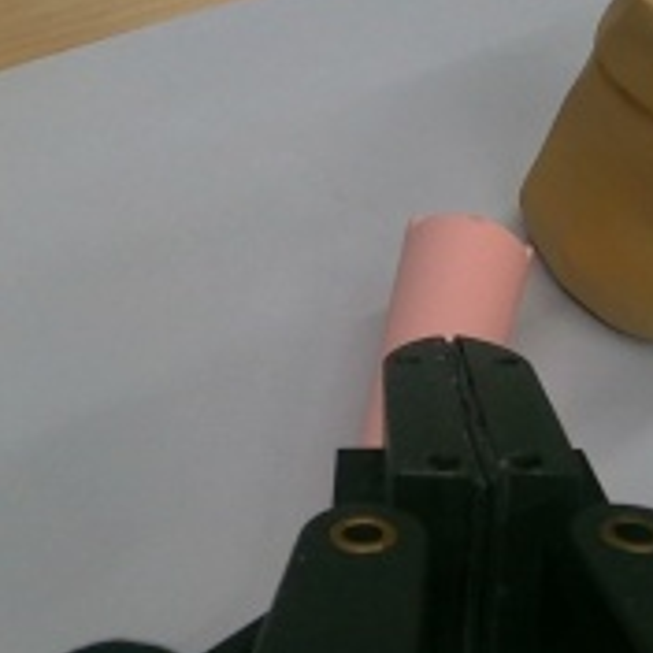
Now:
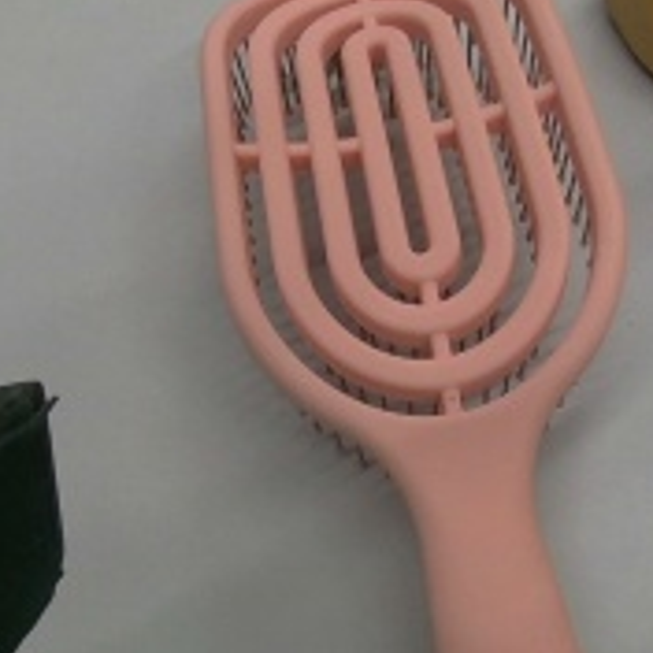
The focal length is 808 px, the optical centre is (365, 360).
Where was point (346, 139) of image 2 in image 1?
moved
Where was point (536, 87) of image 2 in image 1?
moved
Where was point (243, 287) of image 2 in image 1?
moved
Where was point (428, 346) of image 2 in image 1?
moved
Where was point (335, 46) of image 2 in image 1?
moved
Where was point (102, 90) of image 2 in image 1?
[40, 323]
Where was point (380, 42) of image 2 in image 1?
moved
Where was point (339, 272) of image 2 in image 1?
moved
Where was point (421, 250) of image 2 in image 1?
moved
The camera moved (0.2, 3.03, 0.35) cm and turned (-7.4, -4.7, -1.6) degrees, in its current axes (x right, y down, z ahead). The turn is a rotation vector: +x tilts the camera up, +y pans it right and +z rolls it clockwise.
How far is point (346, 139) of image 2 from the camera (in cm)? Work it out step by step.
Match in image 1: it moved, so can't triangulate
Depth by eye ≈ 15.5 cm
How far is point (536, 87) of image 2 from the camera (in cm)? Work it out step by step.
Match in image 1: it moved, so can't triangulate
Depth by eye ≈ 16.4 cm
